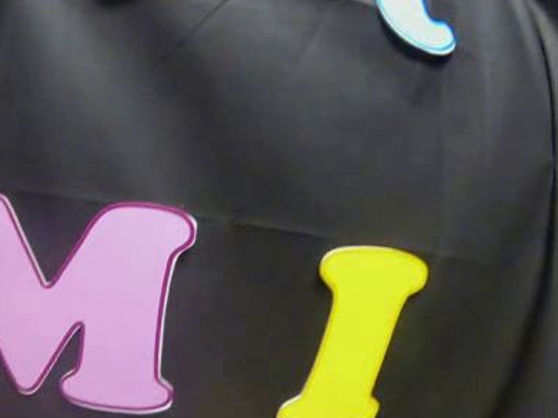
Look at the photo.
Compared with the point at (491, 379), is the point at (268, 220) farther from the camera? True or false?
false
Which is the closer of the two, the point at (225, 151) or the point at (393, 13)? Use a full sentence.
Of the point at (225, 151) and the point at (393, 13), nearest the camera position is the point at (225, 151).
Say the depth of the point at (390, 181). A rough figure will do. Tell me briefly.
The depth of the point at (390, 181) is 65 centimeters.
